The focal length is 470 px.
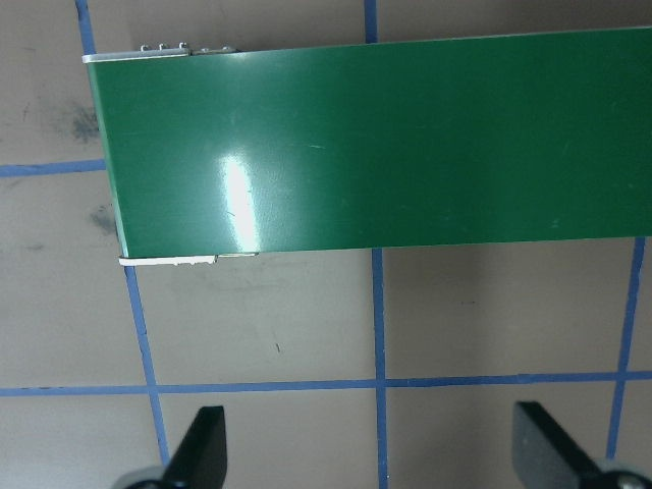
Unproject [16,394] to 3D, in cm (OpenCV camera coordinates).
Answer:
(-34.0, 16.4, 50.8)

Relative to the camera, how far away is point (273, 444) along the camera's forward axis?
0.512m

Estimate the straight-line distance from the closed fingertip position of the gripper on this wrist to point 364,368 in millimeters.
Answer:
329

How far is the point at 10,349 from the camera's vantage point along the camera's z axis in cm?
49.3

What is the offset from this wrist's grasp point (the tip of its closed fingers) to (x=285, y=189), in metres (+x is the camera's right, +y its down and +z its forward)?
(-0.046, -0.100, 0.205)

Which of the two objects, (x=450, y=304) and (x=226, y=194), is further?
(x=450, y=304)

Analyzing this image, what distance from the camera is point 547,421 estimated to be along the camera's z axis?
130 mm

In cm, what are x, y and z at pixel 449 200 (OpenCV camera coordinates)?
(9.2, -3.3, 36.2)

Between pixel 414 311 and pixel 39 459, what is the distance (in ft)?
1.492

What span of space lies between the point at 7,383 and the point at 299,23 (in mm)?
477

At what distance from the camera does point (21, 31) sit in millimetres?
405

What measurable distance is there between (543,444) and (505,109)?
0.277 m

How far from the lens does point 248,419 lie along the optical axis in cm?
50.4

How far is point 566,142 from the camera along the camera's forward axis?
0.350 metres

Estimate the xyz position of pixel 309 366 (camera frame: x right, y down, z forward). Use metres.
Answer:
(-0.022, 0.126, 0.483)

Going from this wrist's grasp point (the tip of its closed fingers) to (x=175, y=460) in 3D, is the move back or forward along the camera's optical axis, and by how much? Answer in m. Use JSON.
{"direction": "back", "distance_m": 0.046}

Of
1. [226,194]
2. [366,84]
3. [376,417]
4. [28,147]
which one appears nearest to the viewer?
[366,84]

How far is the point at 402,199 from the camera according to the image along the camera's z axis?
363 mm

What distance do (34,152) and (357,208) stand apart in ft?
1.010

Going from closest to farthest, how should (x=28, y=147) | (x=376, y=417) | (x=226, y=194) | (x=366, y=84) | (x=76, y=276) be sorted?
(x=366, y=84) → (x=226, y=194) → (x=28, y=147) → (x=76, y=276) → (x=376, y=417)

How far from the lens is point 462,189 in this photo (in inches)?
14.17

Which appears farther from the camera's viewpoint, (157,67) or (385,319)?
(385,319)

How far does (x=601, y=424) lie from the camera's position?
48.8cm

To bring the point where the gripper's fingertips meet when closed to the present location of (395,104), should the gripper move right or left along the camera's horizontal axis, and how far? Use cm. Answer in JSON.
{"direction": "right", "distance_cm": 3.6}

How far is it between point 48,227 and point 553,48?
46.4cm

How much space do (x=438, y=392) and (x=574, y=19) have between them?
1.191 ft

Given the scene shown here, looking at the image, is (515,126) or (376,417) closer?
(515,126)
